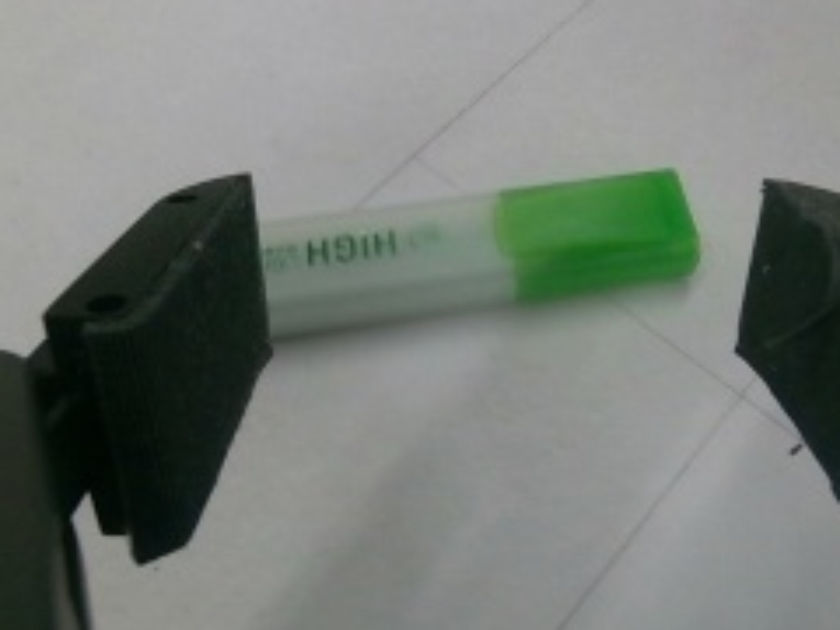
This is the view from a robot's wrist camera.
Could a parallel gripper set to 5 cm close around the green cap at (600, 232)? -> Yes.
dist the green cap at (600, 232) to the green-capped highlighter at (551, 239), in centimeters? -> Around 1 cm, point to point.
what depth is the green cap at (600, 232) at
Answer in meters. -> About 0.16 m from the camera.
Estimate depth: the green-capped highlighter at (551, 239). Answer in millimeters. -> The depth is 158 mm.
